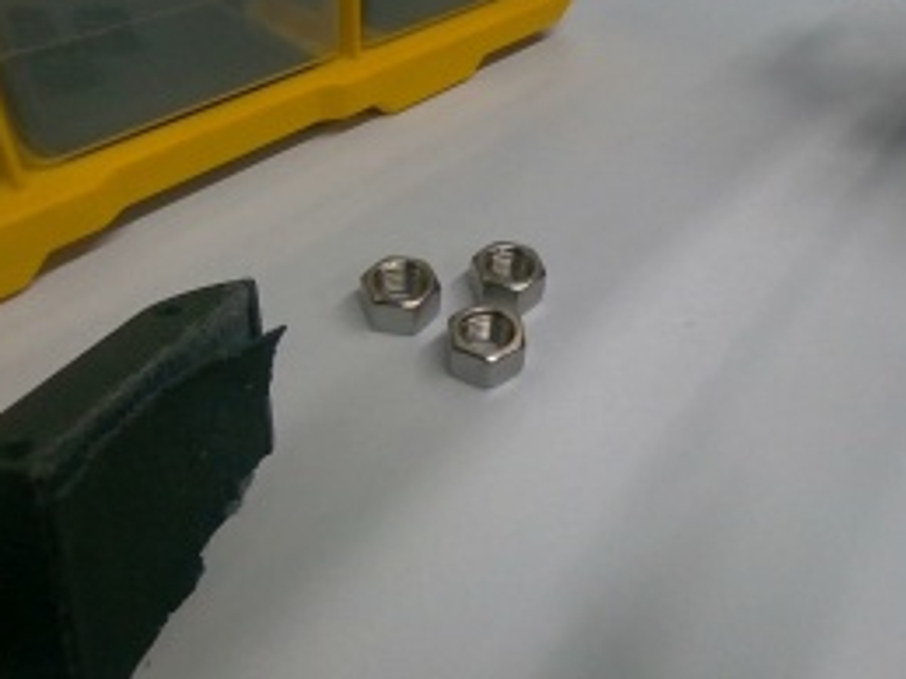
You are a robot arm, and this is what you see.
**How far back from the lens is the silver nut at (x=508, y=274)? I need it in millimeters. Tell me briefly.**
Around 239 mm.

**How much jaw opening does the silver nut at (x=508, y=274) require? I need it in millimeters. Tell me briefly.**
Around 21 mm, I'd say.

